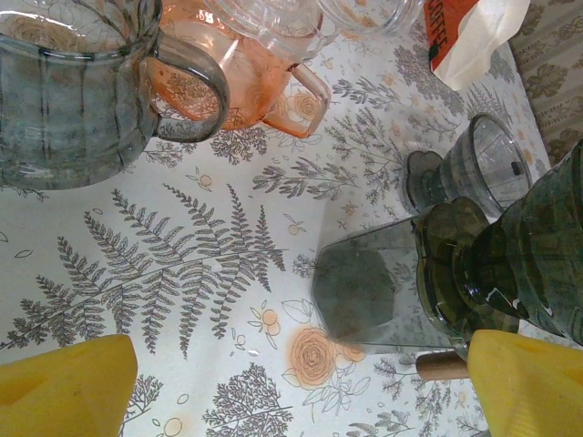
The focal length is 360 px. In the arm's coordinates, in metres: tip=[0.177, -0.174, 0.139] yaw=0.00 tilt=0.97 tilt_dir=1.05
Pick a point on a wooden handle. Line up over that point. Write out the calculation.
Wooden handle: pixel (435, 366)
Spot straight below the gripper: (162, 349)
Error right in the image: about 0.199 m
Error up in the image: about -0.016 m
Image right, in the arm's axes = (cos(yaw), sin(yaw)) = (cos(0.00), sin(0.00)) = (1.000, 0.000)
Image up, in the arm's axes = (-sin(yaw), cos(yaw)) = (0.000, 1.000)
Move = error right * image right + error up * image up = 0.199 * (1.000, 0.000) + (-0.016) * (0.000, 1.000) = (0.199, -0.016) m
Goal = tip + move = (0.177, -0.174) + (0.199, -0.016) = (0.376, -0.190) m
Distance to move = sqrt(0.199^2 + (-0.016)^2) = 0.200 m
Already lined up (within 0.02 m)? 0.200 >= 0.02, so no
